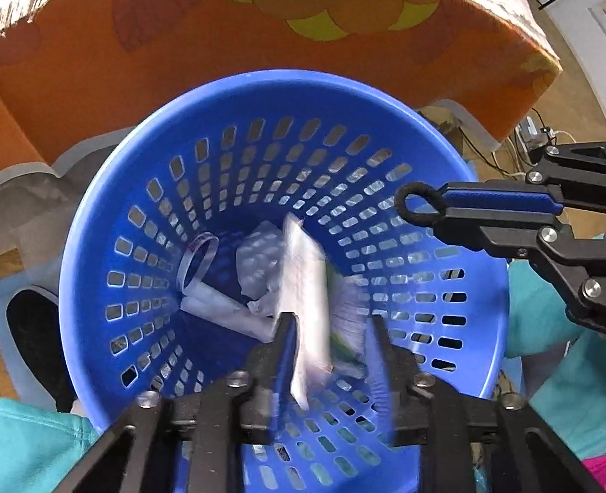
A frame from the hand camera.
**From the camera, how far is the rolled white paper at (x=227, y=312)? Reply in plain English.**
About 32.4cm from the camera.

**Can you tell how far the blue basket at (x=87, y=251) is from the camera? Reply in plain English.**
The blue basket at (x=87, y=251) sits about 10.2cm away.

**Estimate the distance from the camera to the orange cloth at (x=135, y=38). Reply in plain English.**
12.5cm from the camera.

